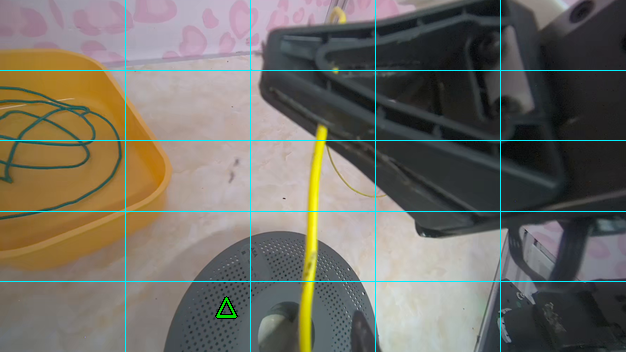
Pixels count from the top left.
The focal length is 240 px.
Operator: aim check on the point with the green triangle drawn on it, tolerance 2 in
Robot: No.
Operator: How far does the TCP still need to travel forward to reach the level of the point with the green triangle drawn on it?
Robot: Approximately 3.5 in.
